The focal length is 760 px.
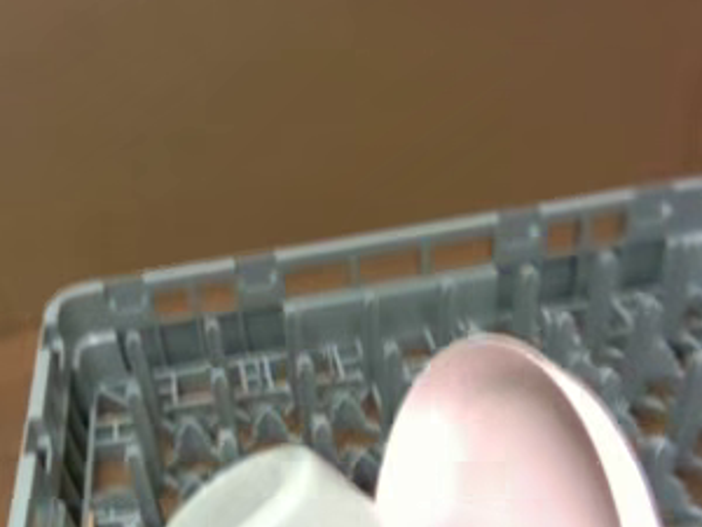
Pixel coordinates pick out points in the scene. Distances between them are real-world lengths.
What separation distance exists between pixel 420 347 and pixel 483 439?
22.7 cm

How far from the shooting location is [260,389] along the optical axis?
0.54m

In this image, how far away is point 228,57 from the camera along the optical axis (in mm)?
565

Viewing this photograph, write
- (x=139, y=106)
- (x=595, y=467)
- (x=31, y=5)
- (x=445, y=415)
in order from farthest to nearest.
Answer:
(x=139, y=106), (x=31, y=5), (x=445, y=415), (x=595, y=467)

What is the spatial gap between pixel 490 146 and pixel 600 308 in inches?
6.53

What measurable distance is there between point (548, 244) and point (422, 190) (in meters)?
0.13

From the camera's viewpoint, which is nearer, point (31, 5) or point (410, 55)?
point (31, 5)

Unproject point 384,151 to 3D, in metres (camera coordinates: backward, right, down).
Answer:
(-0.640, 0.024, -0.090)

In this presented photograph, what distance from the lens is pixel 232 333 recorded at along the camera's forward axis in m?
0.55

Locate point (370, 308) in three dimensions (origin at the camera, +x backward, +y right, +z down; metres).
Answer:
(-0.554, 0.012, 0.032)

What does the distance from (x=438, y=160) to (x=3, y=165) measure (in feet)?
1.15

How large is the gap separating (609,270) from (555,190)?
0.14 meters

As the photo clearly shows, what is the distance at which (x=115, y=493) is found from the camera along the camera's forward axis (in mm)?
454

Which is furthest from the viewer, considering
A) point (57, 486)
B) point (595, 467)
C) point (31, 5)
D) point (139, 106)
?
point (139, 106)

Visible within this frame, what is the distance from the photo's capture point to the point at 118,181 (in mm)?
592

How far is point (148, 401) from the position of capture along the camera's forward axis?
52.0 cm

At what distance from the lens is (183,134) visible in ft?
1.92

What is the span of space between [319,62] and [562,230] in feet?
0.70

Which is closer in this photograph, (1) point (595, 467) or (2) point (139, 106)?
(1) point (595, 467)

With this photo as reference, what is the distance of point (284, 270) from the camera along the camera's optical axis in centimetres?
53.5

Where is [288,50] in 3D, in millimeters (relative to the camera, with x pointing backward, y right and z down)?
(-575, -48, -157)

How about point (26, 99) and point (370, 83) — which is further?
point (370, 83)

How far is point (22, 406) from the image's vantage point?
1.843 ft
